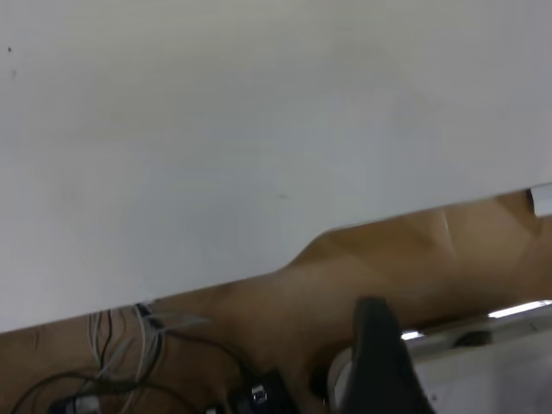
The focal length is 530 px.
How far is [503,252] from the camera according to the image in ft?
4.336

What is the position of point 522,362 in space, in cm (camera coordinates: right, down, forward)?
(40.9, 25.5, 90.9)

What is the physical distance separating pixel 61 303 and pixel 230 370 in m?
0.882

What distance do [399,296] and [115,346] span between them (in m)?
0.696

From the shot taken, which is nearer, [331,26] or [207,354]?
[331,26]

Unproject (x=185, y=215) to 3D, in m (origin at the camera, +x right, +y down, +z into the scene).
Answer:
(-0.083, 0.002, 0.456)

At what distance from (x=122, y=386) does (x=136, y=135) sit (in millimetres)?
959

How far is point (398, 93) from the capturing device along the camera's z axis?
1.556ft

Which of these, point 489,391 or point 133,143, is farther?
point 489,391

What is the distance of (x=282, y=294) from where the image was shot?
129.3 centimetres

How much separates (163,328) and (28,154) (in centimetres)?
88.2

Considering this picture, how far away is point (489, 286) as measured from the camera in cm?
130.6

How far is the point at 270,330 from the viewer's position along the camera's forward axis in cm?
128.2

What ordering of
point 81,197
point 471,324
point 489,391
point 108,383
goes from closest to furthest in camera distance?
point 81,197 < point 489,391 < point 471,324 < point 108,383

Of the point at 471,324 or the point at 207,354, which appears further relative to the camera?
the point at 207,354

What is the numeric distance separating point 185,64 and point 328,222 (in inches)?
7.52

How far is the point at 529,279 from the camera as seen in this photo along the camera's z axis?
4.301ft

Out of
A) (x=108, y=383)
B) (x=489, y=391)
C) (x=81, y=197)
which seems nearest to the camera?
(x=81, y=197)

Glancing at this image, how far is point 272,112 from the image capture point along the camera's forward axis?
1.541 feet

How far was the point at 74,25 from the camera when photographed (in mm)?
478

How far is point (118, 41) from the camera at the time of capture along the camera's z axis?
47.7 cm

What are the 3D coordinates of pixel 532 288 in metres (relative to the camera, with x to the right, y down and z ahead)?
(0.614, 0.185, 1.307)

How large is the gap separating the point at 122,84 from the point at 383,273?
958 mm
